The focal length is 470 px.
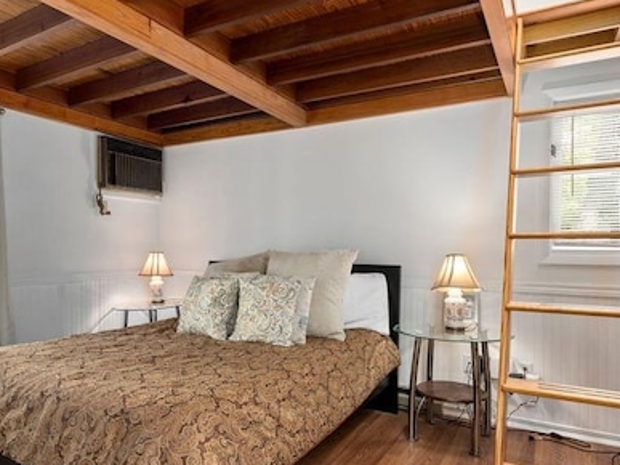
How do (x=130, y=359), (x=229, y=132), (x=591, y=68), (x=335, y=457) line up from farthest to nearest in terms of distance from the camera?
(x=229, y=132) > (x=591, y=68) > (x=335, y=457) > (x=130, y=359)

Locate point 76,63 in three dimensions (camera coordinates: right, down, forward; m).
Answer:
(-1.43, -1.02, 2.80)

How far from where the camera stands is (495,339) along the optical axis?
8.94 feet

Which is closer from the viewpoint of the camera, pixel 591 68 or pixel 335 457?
pixel 335 457

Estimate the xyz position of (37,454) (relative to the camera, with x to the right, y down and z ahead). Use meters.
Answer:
(-1.00, 0.82, 1.60)

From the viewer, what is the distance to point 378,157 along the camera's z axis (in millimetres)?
3576

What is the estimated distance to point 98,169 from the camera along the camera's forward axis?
3839 millimetres

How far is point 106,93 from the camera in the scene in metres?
3.29

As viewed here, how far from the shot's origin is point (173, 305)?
13.0 ft

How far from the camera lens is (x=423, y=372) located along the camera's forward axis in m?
3.31

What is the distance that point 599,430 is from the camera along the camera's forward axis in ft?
9.43

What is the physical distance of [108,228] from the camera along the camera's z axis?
394cm

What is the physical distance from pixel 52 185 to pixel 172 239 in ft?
4.01

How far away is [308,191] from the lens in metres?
3.82

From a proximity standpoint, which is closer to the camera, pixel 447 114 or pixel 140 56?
pixel 140 56

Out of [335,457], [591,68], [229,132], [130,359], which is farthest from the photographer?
[229,132]

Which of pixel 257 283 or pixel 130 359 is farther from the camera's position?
pixel 257 283

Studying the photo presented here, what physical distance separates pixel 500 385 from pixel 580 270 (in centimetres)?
152

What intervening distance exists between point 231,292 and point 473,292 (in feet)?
5.15

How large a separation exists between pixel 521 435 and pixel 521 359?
46 centimetres

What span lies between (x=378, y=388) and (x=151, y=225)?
2.59 m

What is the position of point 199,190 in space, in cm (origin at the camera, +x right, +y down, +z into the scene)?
(-103, -38, 429)

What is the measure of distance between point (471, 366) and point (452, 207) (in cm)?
106
